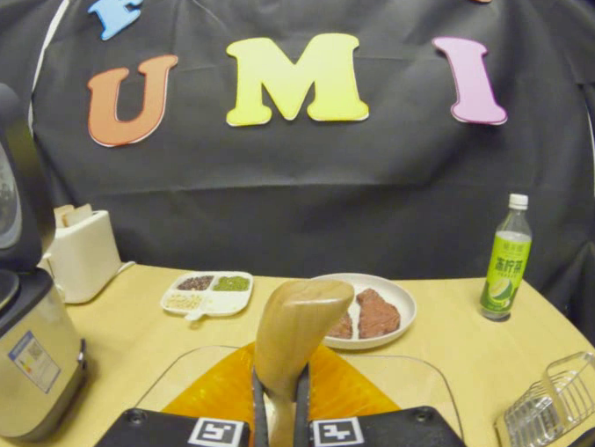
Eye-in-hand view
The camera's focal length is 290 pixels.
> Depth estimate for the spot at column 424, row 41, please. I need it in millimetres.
Looks like 548mm.
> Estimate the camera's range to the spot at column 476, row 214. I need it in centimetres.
Approximately 63.0cm.
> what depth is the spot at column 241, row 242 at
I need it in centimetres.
Roughly 69.3cm from the viewpoint.
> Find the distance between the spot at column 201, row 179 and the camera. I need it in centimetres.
Around 66.2cm.
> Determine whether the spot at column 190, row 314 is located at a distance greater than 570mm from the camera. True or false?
false
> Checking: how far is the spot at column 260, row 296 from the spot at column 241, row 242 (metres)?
Just about 0.231m.
